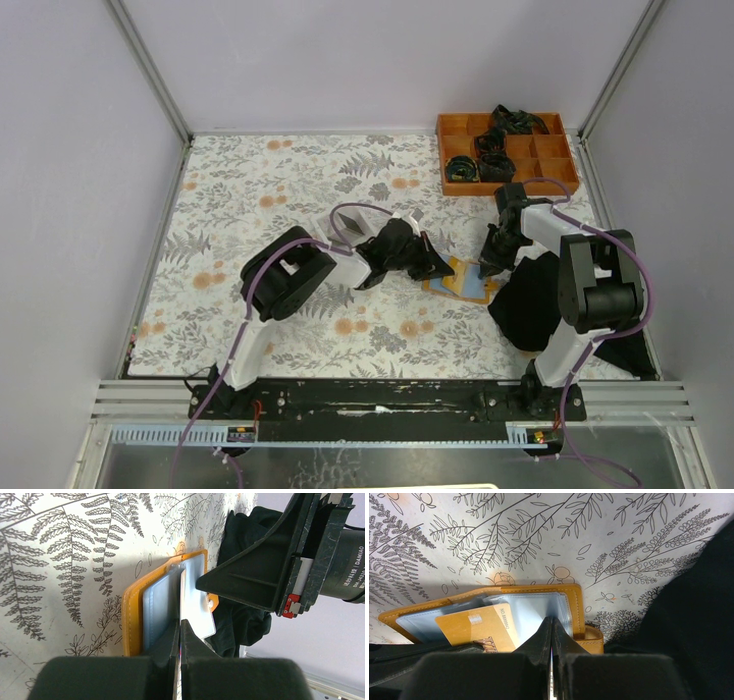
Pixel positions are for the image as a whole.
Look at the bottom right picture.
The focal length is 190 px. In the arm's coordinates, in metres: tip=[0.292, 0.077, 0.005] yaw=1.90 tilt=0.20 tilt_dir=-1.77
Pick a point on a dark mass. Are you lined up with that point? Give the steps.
Dark mass: at (696, 600)
Going straight down, the gripper lands at: (553, 616)
Gap right in the image ≈ 0.085 m
Gap up in the image ≈ 0.042 m
Image right, in the arm's axes = (cos(yaw), sin(yaw)) = (cos(1.90), sin(1.90)) = (-0.323, 0.946)
Image up, in the arm's axes = (-sin(yaw), cos(yaw)) = (-0.946, -0.323)
Move = gap right × image right + gap up × image up = 0.085 × (-0.323, 0.946) + 0.042 × (-0.946, -0.323) = (-0.067, 0.067) m
Goal = tip + move = (0.292, 0.077) + (-0.067, 0.067) = (0.225, 0.144) m
Length of the move = √((-0.067)² + 0.067²) = 0.095 m
Lined up (within 0.02 m)? 0.095 ≥ 0.02, so no
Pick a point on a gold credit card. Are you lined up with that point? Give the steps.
Gold credit card: at (472, 628)
Going straight down, the gripper lands at: (553, 616)
Gap right in the image ≈ -0.063 m
Gap up in the image ≈ -0.005 m
Image right, in the arm's axes = (cos(yaw), sin(yaw)) = (cos(1.90), sin(1.90)) = (-0.323, 0.946)
Image up, in the arm's axes = (-sin(yaw), cos(yaw)) = (-0.946, -0.323)
Move = gap right × image right + gap up × image up = -0.063 × (-0.323, 0.946) + (-0.005) × (-0.946, -0.323) = (0.025, -0.058) m
Goal = tip + move = (0.292, 0.077) + (0.025, -0.058) = (0.317, 0.019) m
Length of the move = √(0.025² + (-0.058)²) = 0.063 m
Lined up (within 0.02 m)? 0.063 ≥ 0.02, so no
